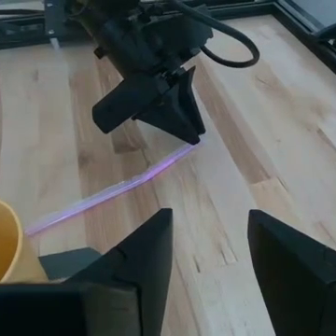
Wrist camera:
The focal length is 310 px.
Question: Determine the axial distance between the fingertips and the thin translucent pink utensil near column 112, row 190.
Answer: 197 millimeters or so.

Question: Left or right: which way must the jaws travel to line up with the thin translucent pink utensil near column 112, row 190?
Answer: Should be left.

